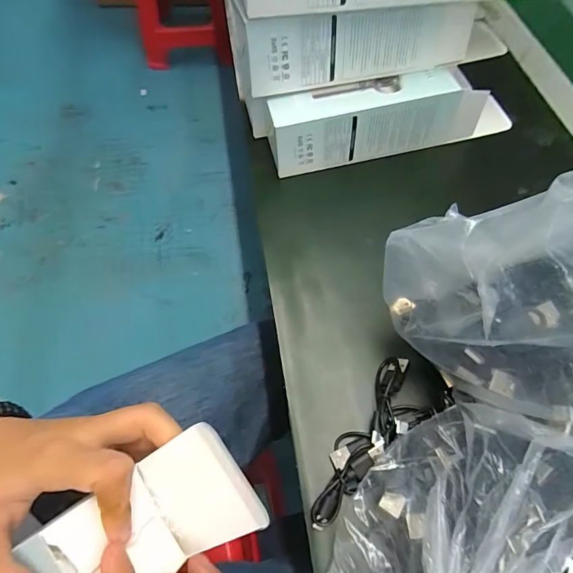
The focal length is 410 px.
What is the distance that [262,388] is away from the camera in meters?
0.53

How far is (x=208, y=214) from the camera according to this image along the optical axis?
131.6 centimetres

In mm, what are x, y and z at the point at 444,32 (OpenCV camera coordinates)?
(129, -208, 333)

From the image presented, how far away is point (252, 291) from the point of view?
1165 mm

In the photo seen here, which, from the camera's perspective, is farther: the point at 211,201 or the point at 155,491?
the point at 211,201

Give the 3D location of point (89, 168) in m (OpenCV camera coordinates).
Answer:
(-0.681, -0.408, 1.408)

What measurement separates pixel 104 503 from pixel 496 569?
7.01 inches

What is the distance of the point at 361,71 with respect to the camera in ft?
1.14

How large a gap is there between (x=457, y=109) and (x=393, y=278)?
208 mm

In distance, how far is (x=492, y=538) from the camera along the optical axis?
0.18 metres

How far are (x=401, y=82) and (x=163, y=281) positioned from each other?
990 millimetres

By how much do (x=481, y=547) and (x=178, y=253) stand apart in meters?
1.18

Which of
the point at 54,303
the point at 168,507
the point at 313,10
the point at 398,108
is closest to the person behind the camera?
the point at 168,507

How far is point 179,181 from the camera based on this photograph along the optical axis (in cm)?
139.6

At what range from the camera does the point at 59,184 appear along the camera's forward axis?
1373 millimetres

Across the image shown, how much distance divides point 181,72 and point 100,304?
1.04 meters

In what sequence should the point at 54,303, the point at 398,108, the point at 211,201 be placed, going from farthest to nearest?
the point at 211,201, the point at 54,303, the point at 398,108

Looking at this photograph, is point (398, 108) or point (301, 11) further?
point (398, 108)

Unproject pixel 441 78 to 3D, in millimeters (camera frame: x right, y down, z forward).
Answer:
(133, -178, 349)

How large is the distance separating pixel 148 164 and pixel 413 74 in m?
1.25

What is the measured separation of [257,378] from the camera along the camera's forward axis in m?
0.53

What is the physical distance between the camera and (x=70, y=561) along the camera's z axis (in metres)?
0.18
